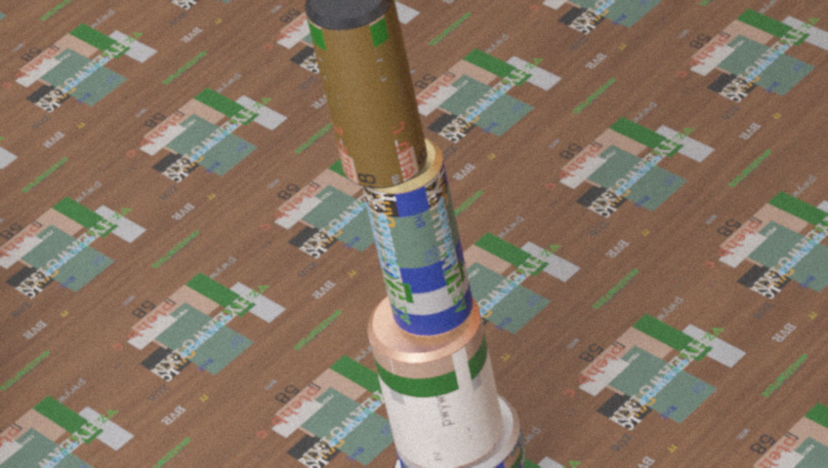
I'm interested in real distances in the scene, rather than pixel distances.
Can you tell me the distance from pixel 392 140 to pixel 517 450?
0.296m

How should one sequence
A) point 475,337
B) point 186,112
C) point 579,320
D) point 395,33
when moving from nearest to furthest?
point 395,33, point 475,337, point 579,320, point 186,112

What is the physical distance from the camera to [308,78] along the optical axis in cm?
241.6

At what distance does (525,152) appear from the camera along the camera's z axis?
7.560 ft

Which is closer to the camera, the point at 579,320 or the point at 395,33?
the point at 395,33

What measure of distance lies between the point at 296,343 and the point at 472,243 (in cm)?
15.8

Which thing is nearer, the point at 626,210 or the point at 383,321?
the point at 383,321

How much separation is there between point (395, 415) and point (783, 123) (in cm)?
48.5

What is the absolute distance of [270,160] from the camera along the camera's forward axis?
234.8cm

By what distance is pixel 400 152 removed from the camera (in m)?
1.800

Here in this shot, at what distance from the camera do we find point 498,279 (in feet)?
7.233

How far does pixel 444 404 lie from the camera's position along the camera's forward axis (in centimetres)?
192.9

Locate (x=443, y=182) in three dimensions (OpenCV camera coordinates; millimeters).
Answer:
(18, -32, 1840)

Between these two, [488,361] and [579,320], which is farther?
[579,320]

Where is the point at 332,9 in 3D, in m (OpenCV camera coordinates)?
(-0.048, -0.132, 1.740)

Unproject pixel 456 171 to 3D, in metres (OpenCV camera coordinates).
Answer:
(0.033, -0.049, 2.302)

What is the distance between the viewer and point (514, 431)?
1992mm

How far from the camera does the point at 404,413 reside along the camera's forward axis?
76.51 inches

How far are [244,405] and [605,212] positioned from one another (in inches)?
12.37

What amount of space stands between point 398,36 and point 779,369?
47.5 cm

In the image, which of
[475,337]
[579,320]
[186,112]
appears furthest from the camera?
[186,112]

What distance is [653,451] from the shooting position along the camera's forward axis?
2.052m

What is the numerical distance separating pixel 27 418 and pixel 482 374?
40.9cm
